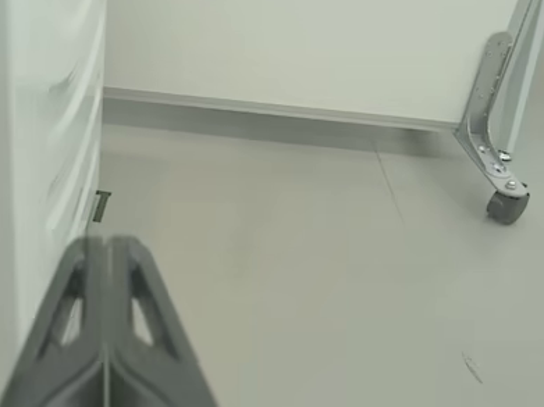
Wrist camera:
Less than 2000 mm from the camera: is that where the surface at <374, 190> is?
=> Yep
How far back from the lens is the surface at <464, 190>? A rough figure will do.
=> It's about 1146 mm away.
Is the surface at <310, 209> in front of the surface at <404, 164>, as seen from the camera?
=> Yep
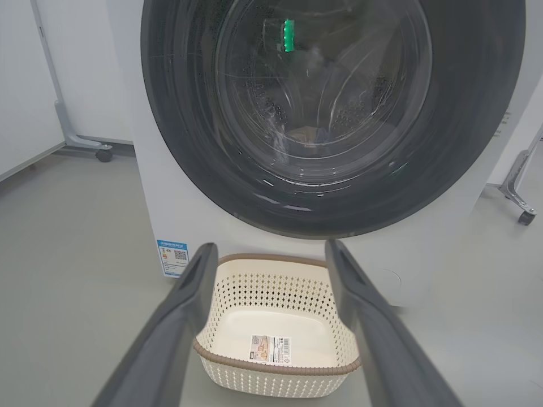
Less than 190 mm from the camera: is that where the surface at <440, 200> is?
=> Nope
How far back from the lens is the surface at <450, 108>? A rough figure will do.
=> It's about 352 mm away.
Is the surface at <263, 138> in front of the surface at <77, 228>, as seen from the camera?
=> Yep
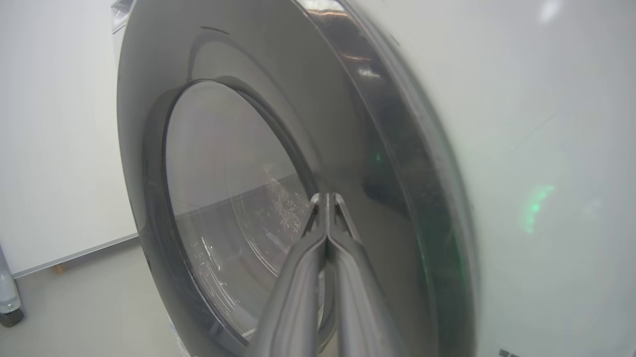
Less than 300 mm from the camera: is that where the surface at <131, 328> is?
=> Nope
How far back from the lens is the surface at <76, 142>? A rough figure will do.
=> It's about 807 mm away.
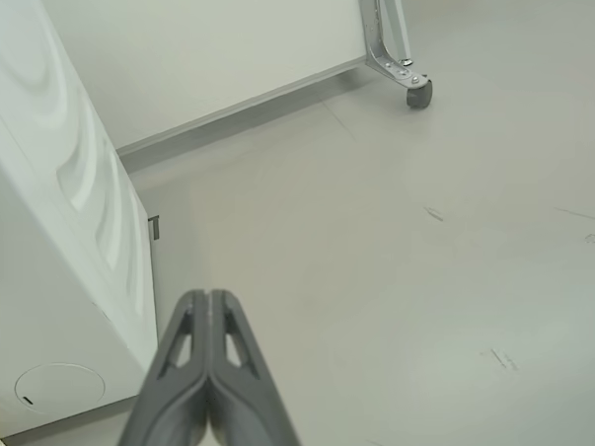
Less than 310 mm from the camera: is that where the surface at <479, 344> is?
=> Nope
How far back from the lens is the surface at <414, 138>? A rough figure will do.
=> It's about 957 mm away.
